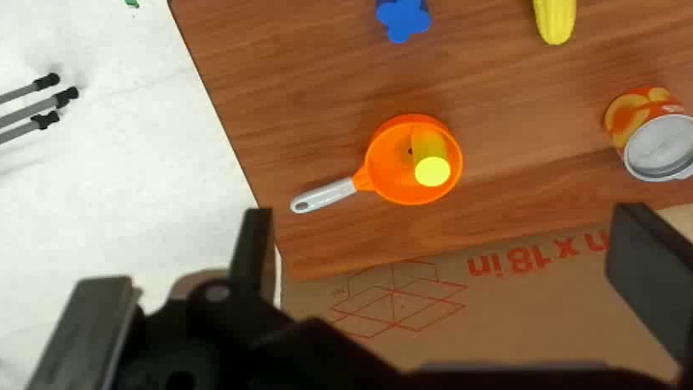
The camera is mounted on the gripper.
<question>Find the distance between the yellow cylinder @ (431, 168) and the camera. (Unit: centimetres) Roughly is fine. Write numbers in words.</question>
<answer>fifty-four centimetres</answer>
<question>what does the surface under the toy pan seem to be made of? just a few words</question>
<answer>wood or wood laminate</answer>
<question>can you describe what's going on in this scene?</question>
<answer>a gripper is held above a brown wood-look surface with an orange toy pan on it, and a yellow cylinder sits in the pan. around it are a blue flower-like piece, a yellow corn-shaped object and an orange can with a silvery end. there's cardboard with red printing near the gripper, and a white surface with some dark-tipped grey rods off to the left.</answer>
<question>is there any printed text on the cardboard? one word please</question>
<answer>yes</answer>
